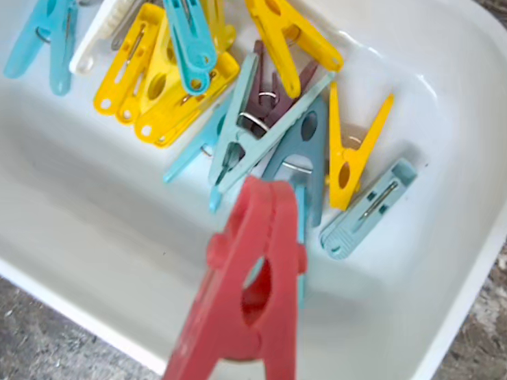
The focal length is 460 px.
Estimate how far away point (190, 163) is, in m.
0.234
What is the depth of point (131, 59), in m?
0.216
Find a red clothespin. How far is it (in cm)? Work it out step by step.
Location: (240, 324)
Edge pixels: (186, 321), (295, 357)
Span in the image = √((295 - 186)² + (357 - 321)²) = 115 px
Physical span ≈ 2.0 cm
Depth = focal length · physical span / span in the image = 460 · 2.0 / 115 = 8.0 cm
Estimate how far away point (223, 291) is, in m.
0.077
